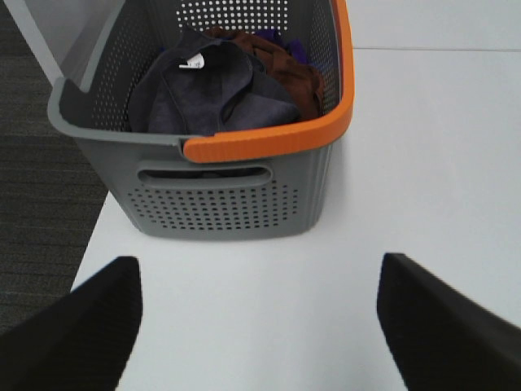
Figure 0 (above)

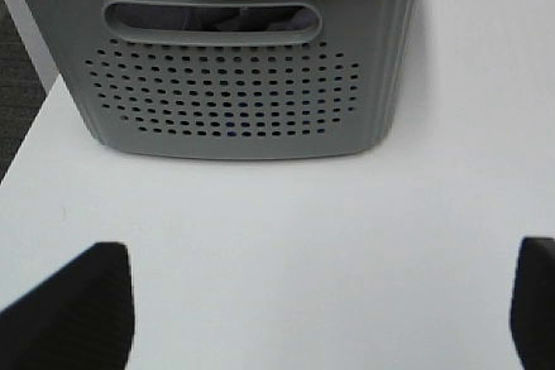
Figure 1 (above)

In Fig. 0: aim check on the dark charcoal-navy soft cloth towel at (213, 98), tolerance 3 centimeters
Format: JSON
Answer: {"estimate": false}
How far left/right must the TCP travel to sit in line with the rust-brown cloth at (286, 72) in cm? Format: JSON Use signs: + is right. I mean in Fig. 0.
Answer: {"right_cm": 4.3}
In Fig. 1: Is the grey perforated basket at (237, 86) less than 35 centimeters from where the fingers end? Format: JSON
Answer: {"estimate": true}
